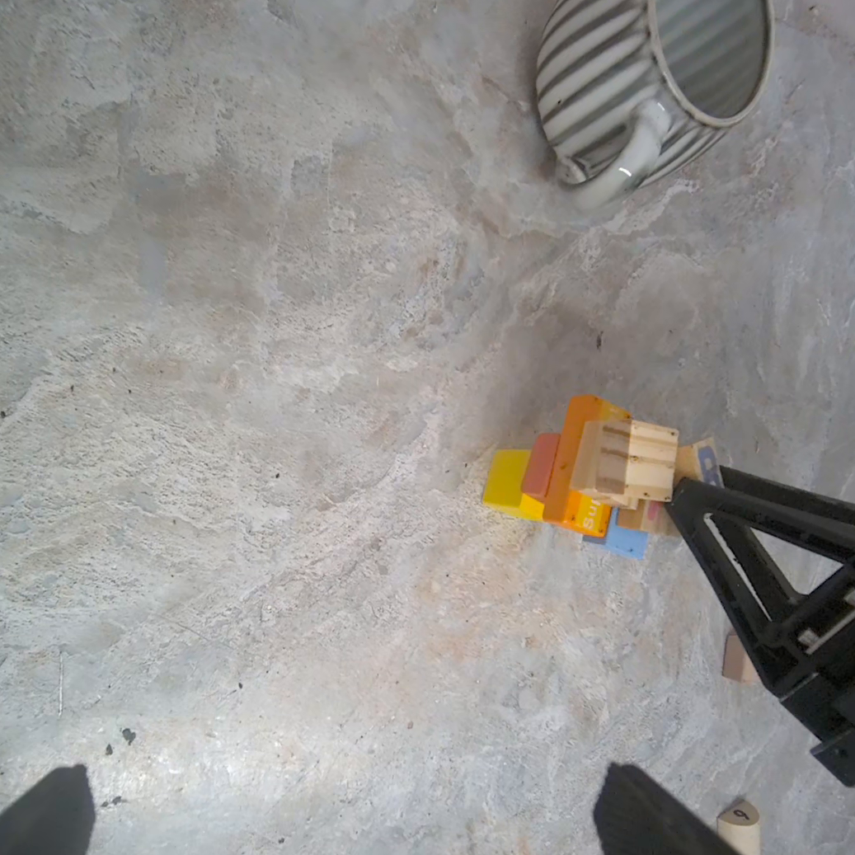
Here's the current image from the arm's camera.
**fingers to the yellow block at <501, 495> how far**
22.2 centimetres

